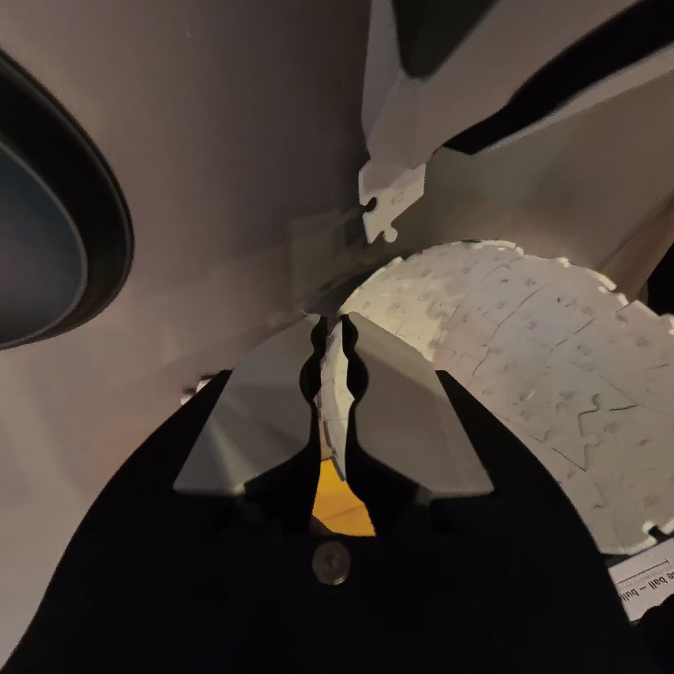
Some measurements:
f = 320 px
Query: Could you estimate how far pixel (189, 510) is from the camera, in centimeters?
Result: about 5.9 cm
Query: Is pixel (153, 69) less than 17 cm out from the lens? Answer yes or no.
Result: yes
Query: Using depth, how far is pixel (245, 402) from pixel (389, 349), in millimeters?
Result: about 48 mm
